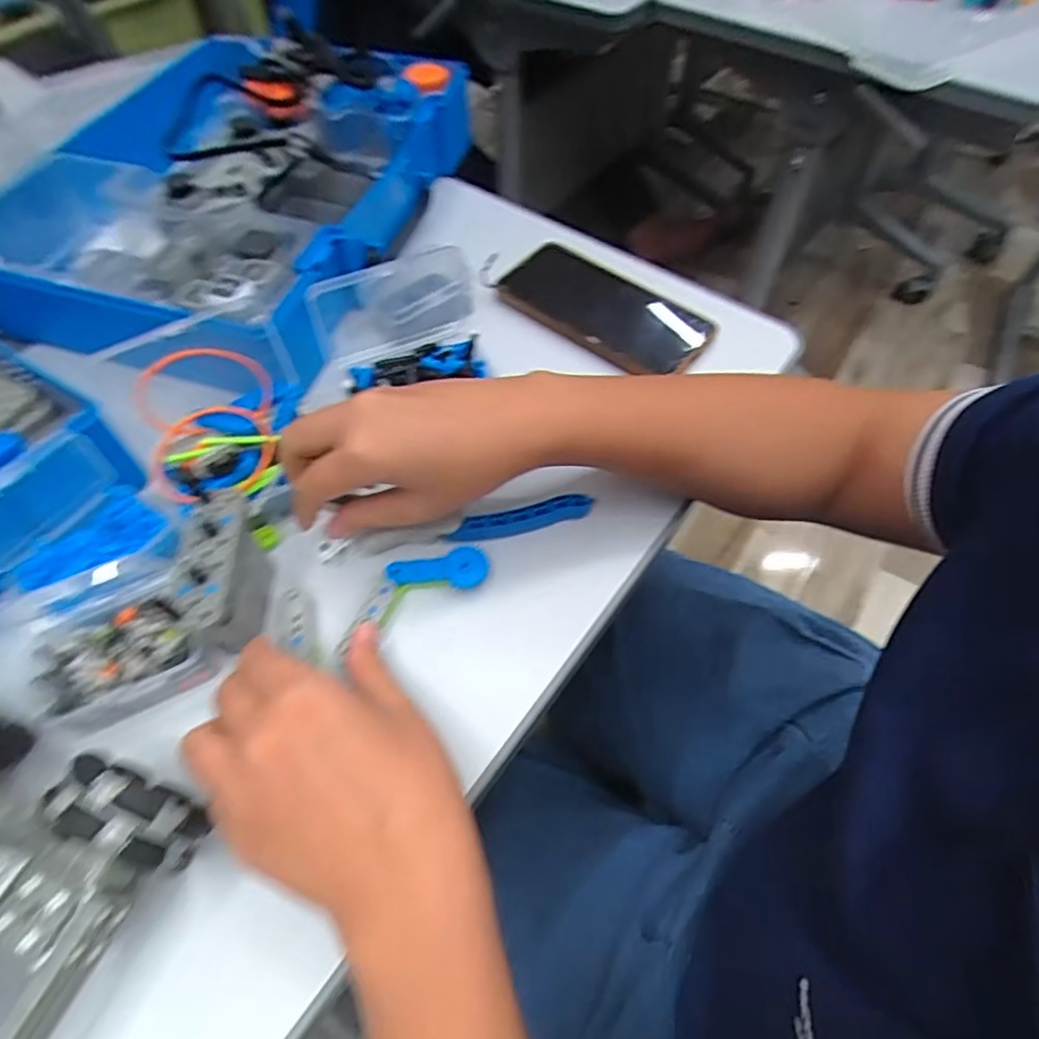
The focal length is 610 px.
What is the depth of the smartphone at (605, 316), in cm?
45.9
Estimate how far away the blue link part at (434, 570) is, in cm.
33.9
